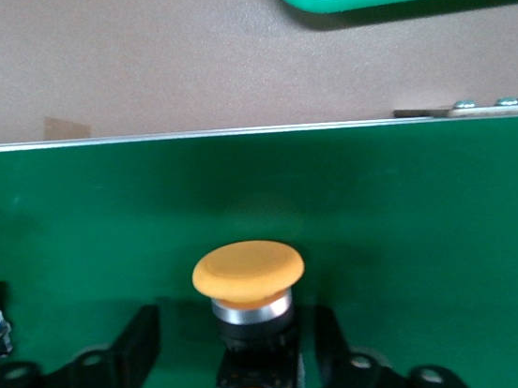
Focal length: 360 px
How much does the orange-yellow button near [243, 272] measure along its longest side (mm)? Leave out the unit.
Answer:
39
